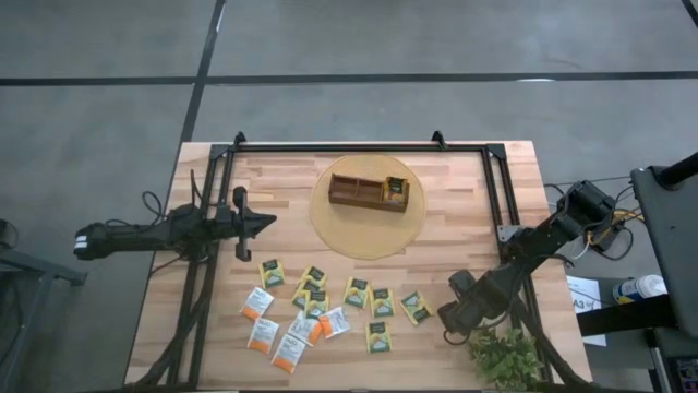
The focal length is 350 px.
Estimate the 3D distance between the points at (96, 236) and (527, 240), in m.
1.053
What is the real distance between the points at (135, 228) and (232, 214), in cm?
24.0
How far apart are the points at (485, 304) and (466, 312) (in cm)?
4.6
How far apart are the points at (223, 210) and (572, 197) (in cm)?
74.0
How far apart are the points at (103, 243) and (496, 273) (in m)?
0.912
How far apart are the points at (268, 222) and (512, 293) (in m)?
0.565
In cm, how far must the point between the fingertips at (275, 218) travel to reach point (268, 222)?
1.8
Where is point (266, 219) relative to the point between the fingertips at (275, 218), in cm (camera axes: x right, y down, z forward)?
-2.0, 0.2, -0.8
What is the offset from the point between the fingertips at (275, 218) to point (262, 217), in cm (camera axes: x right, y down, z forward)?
-3.1, -0.3, -0.7
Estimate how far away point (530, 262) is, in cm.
68.6
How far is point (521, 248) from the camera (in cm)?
89.0
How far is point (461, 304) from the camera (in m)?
0.776
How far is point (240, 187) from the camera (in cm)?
87.3
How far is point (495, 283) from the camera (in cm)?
71.4
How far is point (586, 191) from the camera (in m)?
0.673
